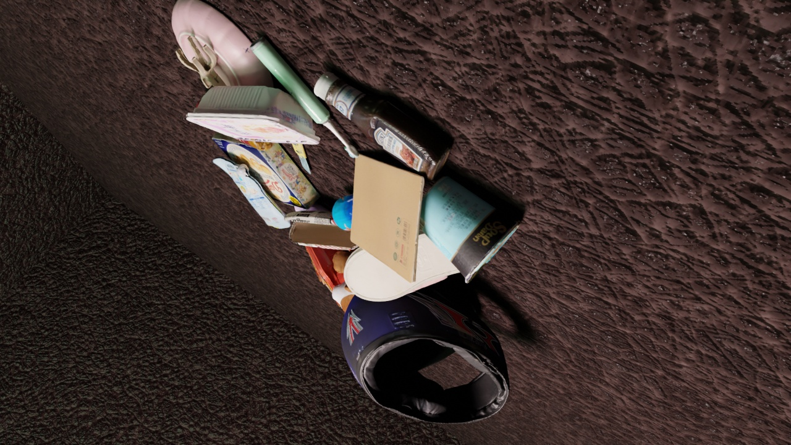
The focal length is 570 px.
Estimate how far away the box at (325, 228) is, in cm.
113.5
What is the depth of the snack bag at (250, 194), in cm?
119.8
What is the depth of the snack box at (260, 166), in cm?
115.5
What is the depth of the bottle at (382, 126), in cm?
74.0
